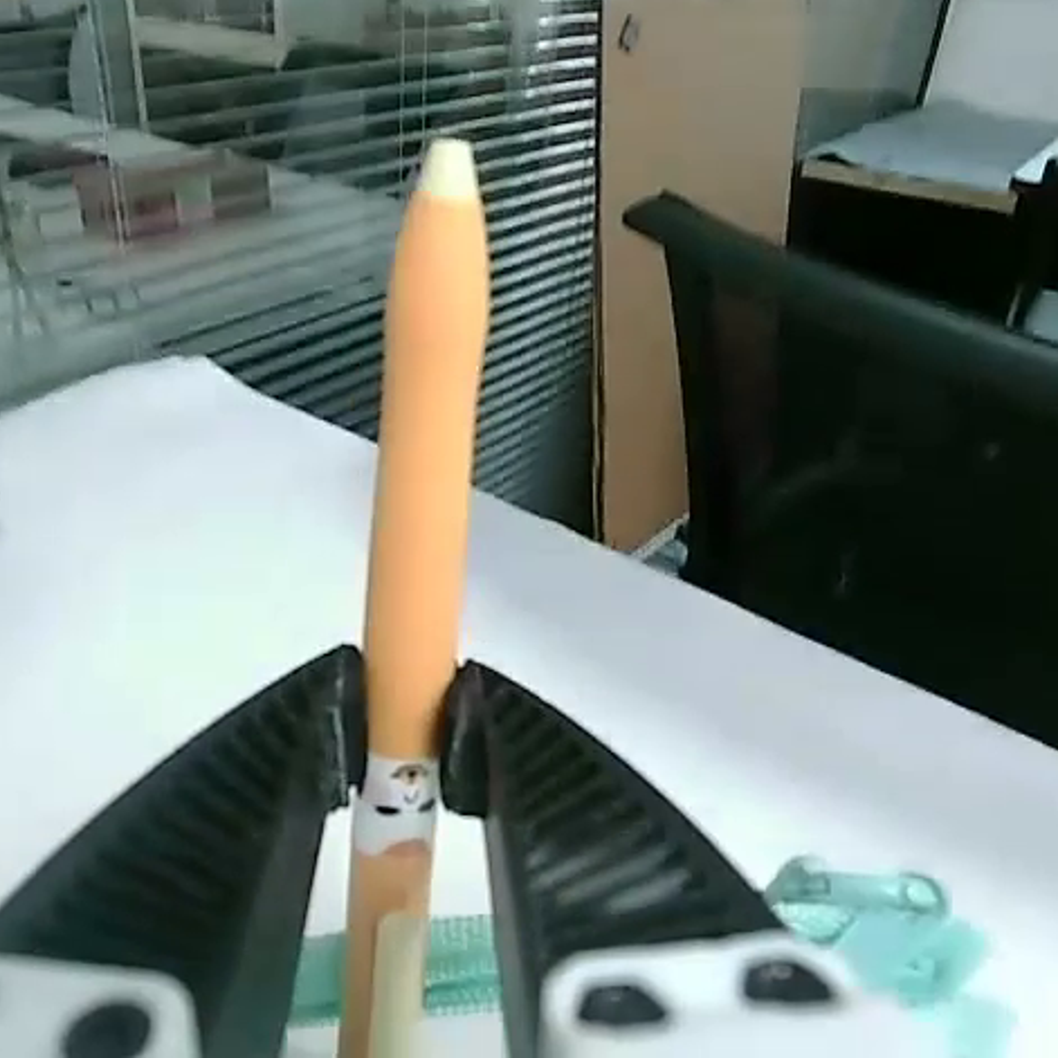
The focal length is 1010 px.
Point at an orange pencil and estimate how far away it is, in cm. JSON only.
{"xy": [439, 295], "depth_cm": 12.2}
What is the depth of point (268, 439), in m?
0.696
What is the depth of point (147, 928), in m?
0.086
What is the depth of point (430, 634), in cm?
13.7
